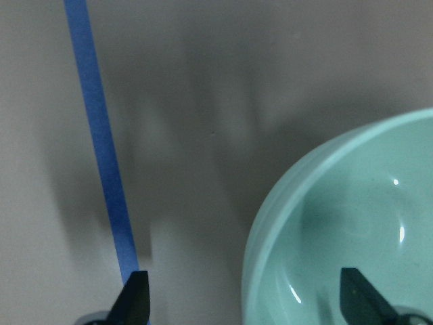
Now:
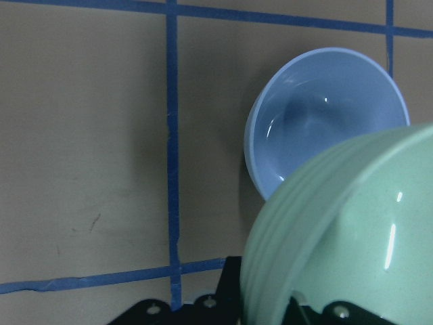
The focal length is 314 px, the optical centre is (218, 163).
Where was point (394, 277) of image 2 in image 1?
out of view
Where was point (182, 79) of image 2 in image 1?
out of view
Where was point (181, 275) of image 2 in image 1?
out of view
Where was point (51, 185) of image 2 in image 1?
out of view
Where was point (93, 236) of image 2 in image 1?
out of view
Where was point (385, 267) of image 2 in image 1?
out of view
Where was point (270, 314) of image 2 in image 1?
on the gripper
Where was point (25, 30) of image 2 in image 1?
out of view
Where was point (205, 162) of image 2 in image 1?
out of view
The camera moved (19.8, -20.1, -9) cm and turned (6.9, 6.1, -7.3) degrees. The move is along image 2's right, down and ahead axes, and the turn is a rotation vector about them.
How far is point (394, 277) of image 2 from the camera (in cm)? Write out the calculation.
In image 1: out of view, so can't triangulate
Estimated depth: about 16.6 cm
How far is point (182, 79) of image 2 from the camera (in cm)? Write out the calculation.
In image 1: out of view, so can't triangulate
Estimated depth: about 29.0 cm
